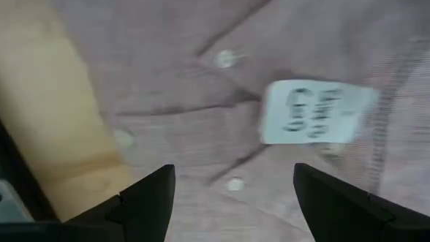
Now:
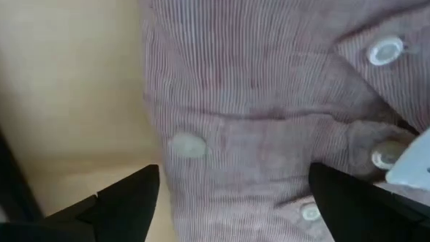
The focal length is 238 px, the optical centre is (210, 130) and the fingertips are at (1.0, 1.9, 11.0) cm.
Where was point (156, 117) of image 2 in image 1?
[108, 124]
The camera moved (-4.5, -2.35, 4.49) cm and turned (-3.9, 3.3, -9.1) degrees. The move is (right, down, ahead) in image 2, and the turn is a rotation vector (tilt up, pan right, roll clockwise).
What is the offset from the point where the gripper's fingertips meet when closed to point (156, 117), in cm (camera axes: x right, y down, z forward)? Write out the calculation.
Match in image 1: (108, 124)
Lens distortion: small
Without the rotation = (108, 124) rotated by (3.9, -3.3, 9.1) degrees = (94, 90)
Shift in x = 94 − 156 = -62 px
Pixels from centre = 94 − 210 = -116 px
Depth = (focal length × move right − pixels from centre × move ahead) / shift = (238 × (-4.5) − (-116) × 4.49) / (-62) = (-1071 − (-520.84)) / (-62) = -550.16 / (-62) = 8.9 cm
Right of the camera = (x − centre x) × depth / focal length = (156 − 210) × 8.9 / 238 = -2.0 cm
Down from the camera = (y − centre y) × depth / focal length = (117 − 130) × 8.9 / 238 = -0.5 cm
From the fingertips = (right, down, depth) − fingertips = (-2.0, -0.5, 8.9) − (1.0, 1.9, 11.0) = (-3.0, -2.4, -2.1) cm
Would the fingertips close on that exact spot? no
